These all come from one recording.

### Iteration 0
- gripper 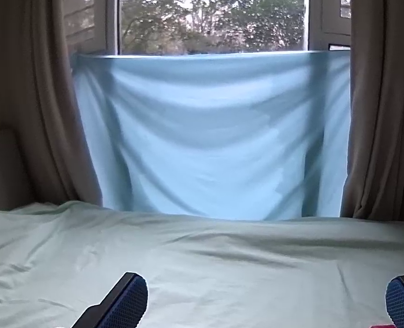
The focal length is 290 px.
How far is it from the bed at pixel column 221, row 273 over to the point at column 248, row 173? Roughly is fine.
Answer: 496 millimetres.
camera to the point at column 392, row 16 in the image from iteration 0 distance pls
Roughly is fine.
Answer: 615 millimetres.
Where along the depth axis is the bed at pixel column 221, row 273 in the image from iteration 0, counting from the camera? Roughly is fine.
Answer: 780 millimetres.

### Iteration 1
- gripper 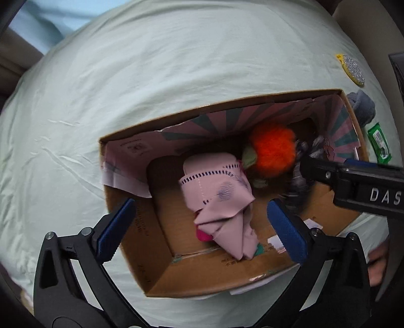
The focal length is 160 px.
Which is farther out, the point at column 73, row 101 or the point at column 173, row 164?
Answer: The point at column 73, row 101.
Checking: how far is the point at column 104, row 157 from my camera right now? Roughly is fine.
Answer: 130 millimetres.
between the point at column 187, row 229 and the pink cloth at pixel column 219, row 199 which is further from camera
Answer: The point at column 187, row 229.

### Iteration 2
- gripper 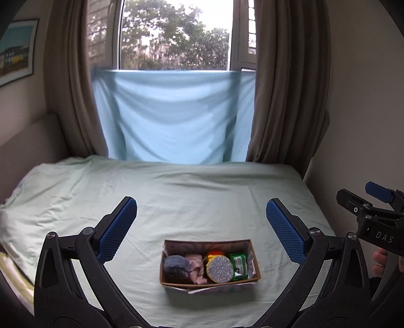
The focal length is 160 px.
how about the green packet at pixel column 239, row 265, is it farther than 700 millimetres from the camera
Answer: No.
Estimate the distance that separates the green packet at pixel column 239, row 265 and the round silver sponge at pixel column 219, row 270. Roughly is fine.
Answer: 76 millimetres.
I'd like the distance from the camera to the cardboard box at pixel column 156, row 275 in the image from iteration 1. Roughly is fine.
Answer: 134 millimetres.
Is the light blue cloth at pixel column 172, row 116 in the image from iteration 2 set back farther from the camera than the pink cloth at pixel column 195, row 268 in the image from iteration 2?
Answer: Yes.
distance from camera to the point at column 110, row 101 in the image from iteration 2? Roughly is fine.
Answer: 994 millimetres.
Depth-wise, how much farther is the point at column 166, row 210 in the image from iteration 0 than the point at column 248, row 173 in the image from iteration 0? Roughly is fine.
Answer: 184 millimetres.
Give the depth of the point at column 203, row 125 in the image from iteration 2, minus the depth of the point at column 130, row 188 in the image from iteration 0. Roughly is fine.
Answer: -293 millimetres.
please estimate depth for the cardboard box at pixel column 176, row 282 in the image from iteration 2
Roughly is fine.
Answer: 373 millimetres.
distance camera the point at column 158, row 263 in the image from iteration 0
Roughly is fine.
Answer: 850 millimetres.
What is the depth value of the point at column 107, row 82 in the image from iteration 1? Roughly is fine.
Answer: 246 millimetres.
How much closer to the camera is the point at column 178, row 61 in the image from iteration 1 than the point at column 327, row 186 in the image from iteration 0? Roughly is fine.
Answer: 843 millimetres.
